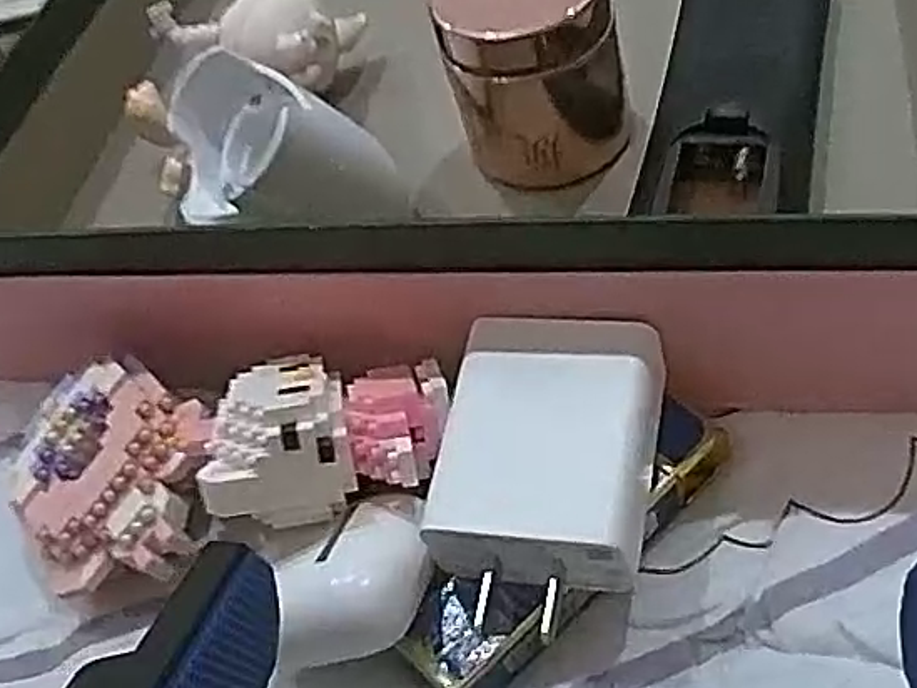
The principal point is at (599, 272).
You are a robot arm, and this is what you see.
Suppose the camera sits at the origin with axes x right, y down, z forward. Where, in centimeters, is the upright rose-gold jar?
(-1.2, -5.0, 23.7)
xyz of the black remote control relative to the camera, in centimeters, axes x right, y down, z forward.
(3.8, -4.7, 24.8)
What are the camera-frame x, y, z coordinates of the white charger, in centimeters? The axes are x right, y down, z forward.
(-0.6, 3.1, 17.9)
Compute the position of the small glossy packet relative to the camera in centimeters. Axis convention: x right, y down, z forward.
(-1.7, 6.3, 18.0)
